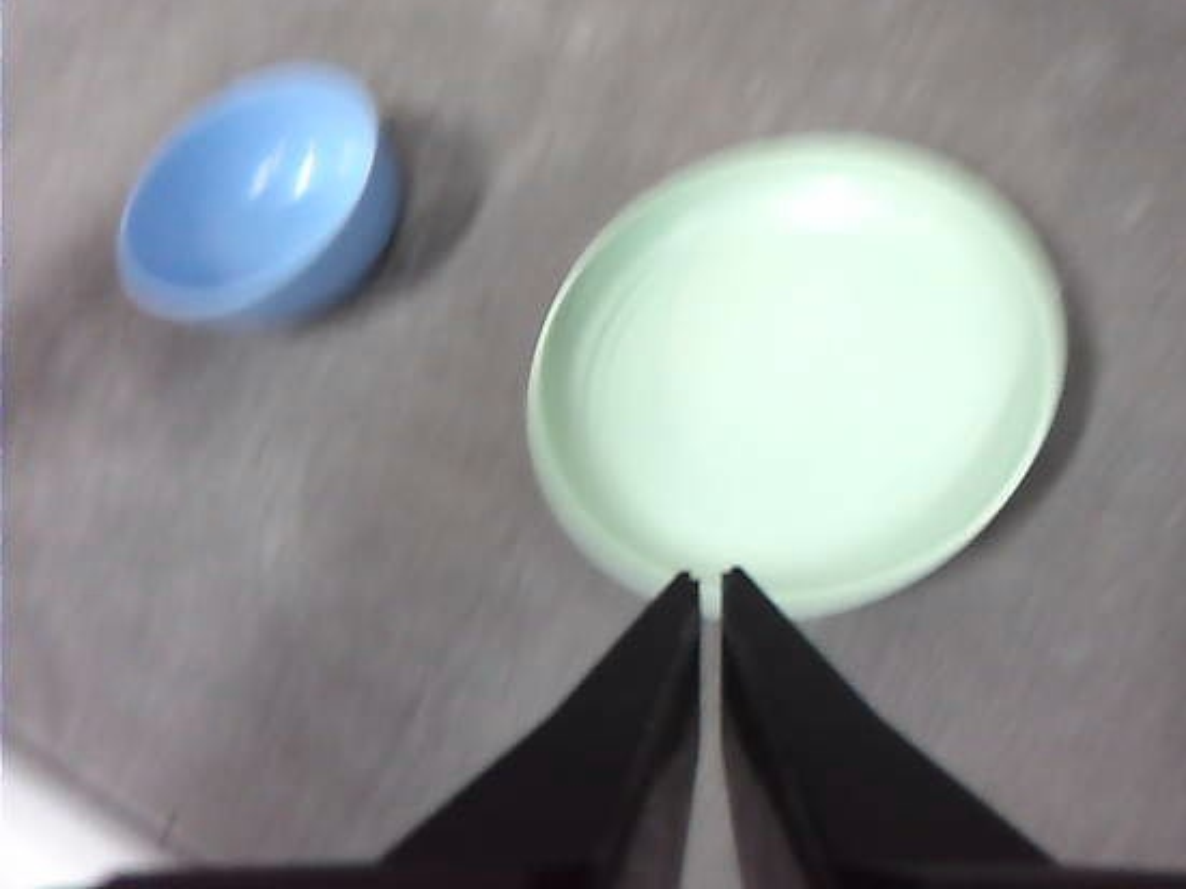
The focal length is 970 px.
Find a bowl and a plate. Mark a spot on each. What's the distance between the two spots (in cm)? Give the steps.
Bowl: pixel (255, 192), depth ~ 50.6 cm
Plate: pixel (797, 371), depth ~ 38.1 cm
Offset in the image plane ~ 28.5 cm
Depth offset = 50.6 - 38.1 = 12.5 cm
Straight-line distance = sqrt(offset in the image plane**2 + depth offset**2) = sqrt(28.5**2 + 12.5**2) = 31.1 cm
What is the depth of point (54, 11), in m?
0.677
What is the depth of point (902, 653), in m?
0.325
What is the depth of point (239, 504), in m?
0.432
